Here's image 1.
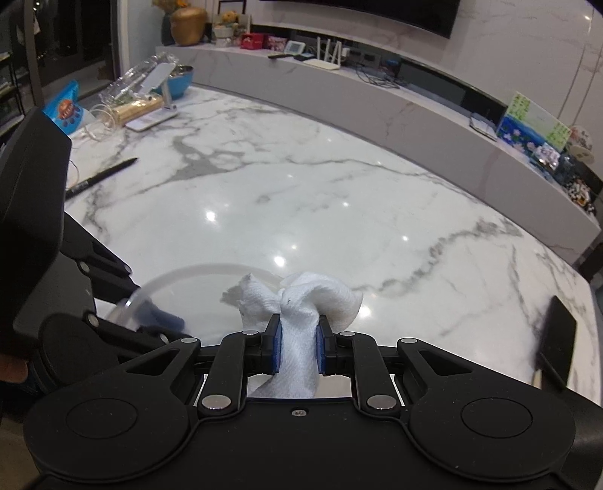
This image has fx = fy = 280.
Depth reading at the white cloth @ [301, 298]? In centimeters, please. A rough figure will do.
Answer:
13
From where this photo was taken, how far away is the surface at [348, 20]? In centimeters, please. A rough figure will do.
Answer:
119
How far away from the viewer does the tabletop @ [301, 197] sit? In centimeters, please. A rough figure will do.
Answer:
37
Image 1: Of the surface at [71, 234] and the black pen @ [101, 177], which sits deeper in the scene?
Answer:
black pen @ [101, 177]
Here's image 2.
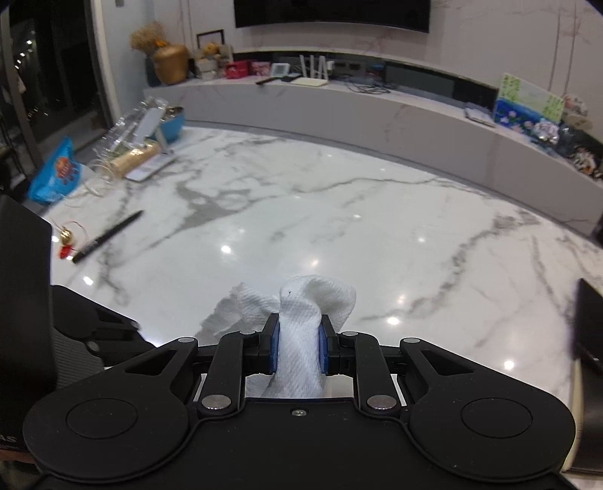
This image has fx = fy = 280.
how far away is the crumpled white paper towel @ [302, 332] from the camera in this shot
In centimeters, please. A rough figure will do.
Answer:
12
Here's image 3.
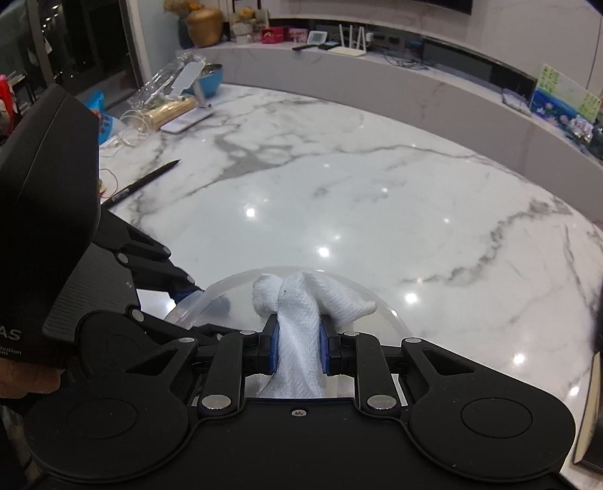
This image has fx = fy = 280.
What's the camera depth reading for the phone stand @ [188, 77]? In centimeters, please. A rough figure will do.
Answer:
43
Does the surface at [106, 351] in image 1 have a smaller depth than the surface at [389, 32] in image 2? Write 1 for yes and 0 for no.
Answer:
1
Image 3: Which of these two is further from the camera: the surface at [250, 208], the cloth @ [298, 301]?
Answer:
surface at [250, 208]
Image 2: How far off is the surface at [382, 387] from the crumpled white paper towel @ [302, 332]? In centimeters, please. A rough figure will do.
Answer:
6
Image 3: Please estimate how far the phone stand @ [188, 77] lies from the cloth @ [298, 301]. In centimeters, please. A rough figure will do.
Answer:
51
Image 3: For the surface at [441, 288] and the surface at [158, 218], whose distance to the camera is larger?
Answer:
surface at [158, 218]
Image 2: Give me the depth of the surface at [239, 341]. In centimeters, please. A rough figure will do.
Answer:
9
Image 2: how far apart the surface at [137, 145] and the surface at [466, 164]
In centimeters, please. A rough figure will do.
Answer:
134
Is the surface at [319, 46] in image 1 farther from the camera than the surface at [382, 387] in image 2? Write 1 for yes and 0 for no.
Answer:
1
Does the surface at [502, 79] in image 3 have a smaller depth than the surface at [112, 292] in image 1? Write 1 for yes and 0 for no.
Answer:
0
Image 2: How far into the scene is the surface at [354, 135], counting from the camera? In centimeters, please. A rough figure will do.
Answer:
138
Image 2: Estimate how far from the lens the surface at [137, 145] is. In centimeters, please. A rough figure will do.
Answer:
45
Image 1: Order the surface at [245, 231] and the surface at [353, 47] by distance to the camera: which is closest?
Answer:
surface at [245, 231]
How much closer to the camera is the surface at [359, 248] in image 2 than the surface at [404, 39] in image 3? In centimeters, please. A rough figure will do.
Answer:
79
